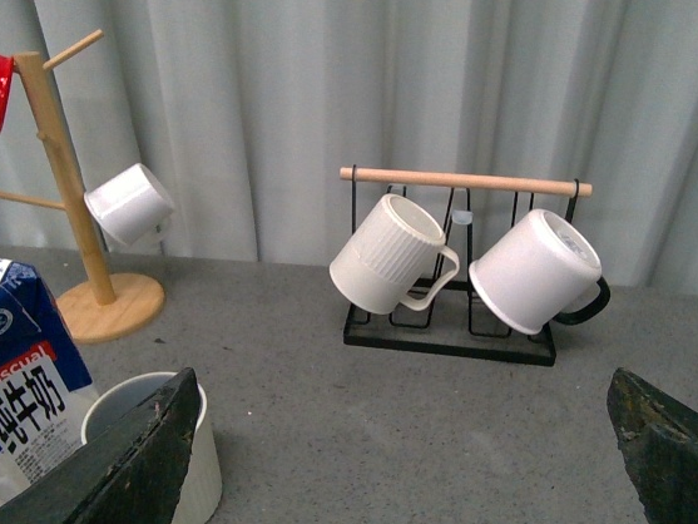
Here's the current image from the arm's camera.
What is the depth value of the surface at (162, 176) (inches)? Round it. 26
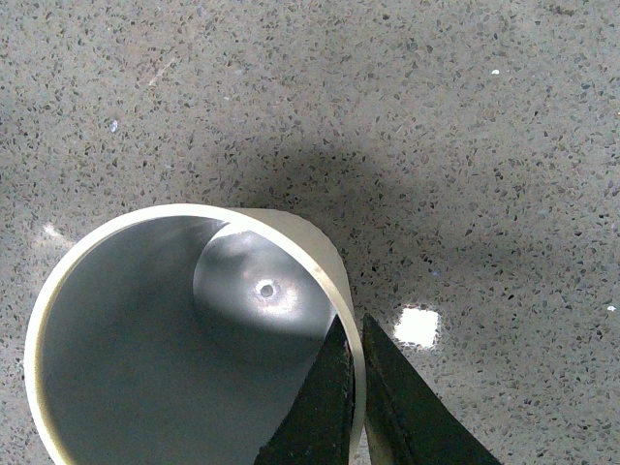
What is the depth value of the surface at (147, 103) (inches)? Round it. 7
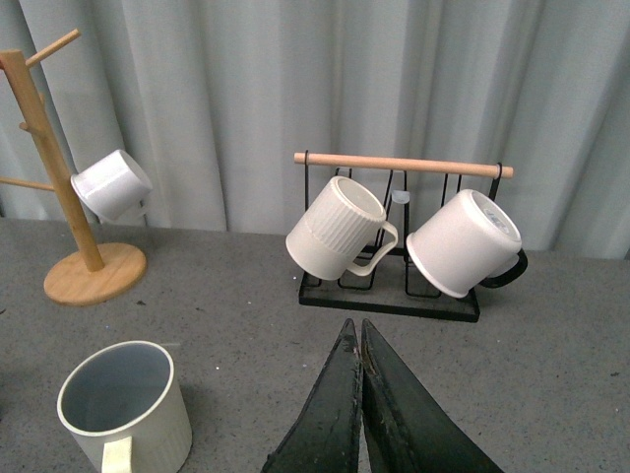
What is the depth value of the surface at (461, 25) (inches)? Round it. 19
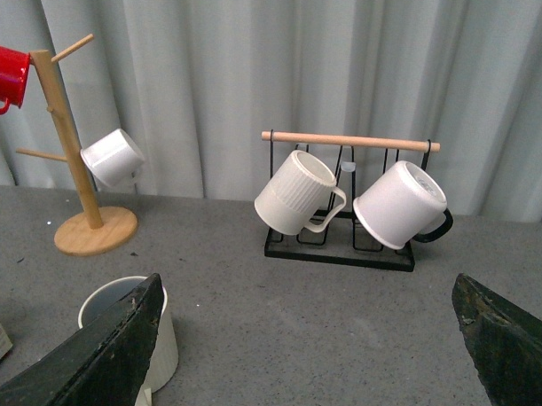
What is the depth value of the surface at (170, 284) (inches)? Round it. 19
